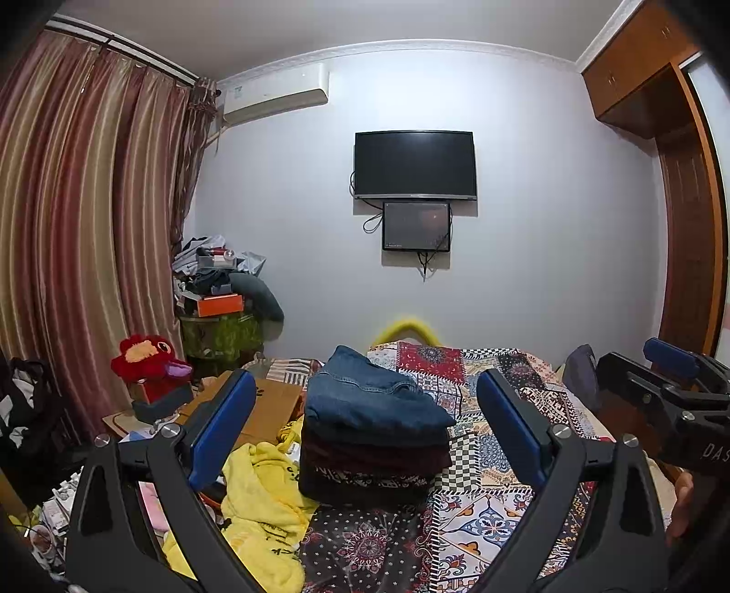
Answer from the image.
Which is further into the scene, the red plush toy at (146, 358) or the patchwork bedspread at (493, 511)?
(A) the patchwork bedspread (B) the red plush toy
B
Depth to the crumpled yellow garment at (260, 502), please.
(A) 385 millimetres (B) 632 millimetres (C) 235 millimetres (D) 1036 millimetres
A
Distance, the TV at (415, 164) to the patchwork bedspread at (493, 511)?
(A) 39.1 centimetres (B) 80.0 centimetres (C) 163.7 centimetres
C
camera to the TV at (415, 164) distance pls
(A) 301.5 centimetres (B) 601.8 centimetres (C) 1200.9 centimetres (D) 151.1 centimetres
D
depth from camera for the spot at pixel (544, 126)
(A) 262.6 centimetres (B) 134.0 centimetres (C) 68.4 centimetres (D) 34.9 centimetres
B
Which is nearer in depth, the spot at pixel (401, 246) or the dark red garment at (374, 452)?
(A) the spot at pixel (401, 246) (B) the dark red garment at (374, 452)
B
